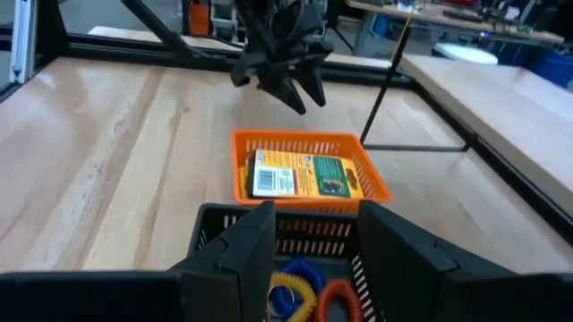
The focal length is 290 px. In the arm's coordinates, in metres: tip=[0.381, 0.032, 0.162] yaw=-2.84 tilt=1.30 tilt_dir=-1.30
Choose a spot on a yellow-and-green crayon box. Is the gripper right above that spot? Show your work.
Yellow-and-green crayon box: at (304, 174)
Going straight down, the gripper lands: below the picture
Gap right in the picture ≈ 0.021 m
Gap up in the picture ≈ 0.165 m
Picture right, in the arm's axes = (cos(yaw), sin(yaw)) = (cos(-2.84), sin(-2.84)) = (-0.955, -0.297)
Picture up, in the arm's axes = (-sin(yaw), cos(yaw)) = (0.297, -0.955)
Move = gap right * picture right + gap up * picture up = 0.021 * (-0.955, -0.297) + 0.165 * (0.297, -0.955) = (0.029, -0.164) m
New position = tip + move = (0.381, 0.032) + (0.029, -0.164) = (0.410, -0.132) m
Length of the move = sqrt(0.029^2 + (-0.164)^2) = 0.167 m
Lined up (within 0.02 m)? 0.167 >= 0.02, so no
